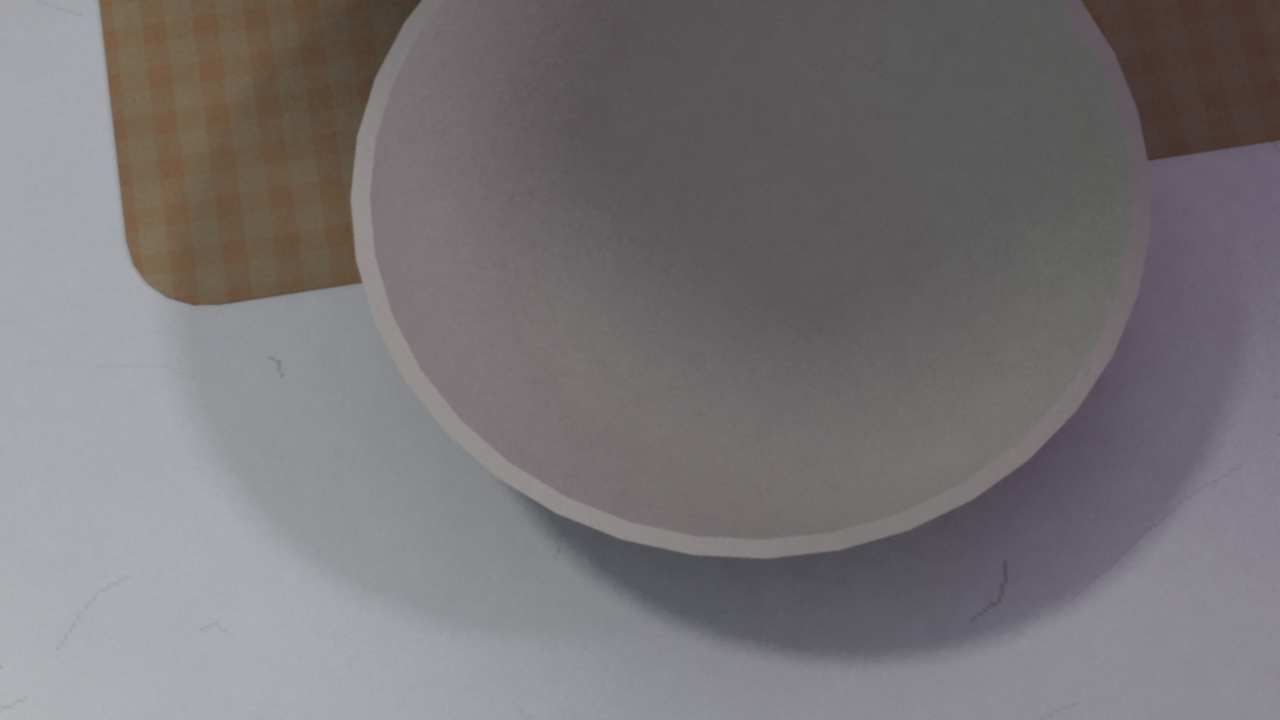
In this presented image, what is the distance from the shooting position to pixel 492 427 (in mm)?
536

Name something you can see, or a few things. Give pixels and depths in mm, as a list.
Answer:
- bowl (751, 252): 569 mm

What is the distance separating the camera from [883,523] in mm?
519

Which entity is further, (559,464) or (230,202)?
(230,202)

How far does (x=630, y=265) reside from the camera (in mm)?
568

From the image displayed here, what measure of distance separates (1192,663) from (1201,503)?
0.03 metres

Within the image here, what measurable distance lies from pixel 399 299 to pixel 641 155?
0.06 metres

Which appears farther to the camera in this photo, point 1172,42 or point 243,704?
point 1172,42

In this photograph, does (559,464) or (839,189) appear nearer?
(559,464)

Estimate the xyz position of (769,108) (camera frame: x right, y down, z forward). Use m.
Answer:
(0.022, -0.042, 0.580)

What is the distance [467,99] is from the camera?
1.856 ft

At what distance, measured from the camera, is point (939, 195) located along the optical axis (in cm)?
57.2

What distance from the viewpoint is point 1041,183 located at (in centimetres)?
56.1

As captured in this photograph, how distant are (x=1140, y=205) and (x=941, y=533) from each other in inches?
2.40

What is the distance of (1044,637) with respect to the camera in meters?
0.55

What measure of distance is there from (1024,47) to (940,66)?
0.054 feet

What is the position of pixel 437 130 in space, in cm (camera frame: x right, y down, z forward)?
(-3.3, -3.7, 56.1)

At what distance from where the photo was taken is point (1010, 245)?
0.56 metres
